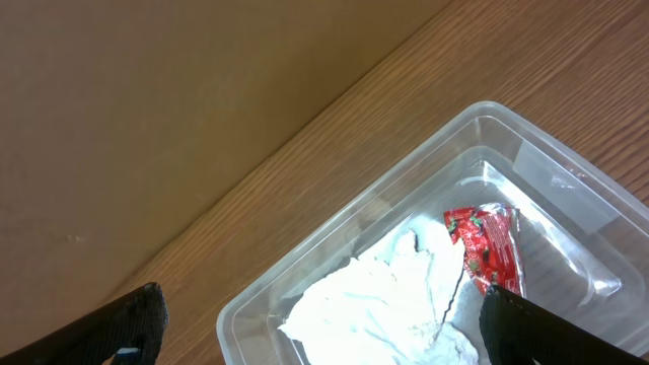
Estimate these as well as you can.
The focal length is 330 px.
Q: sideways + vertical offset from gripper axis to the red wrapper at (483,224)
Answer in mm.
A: Right by 151 mm, down by 95 mm.
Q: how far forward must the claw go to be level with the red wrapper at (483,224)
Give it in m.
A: Approx. 0.194 m.
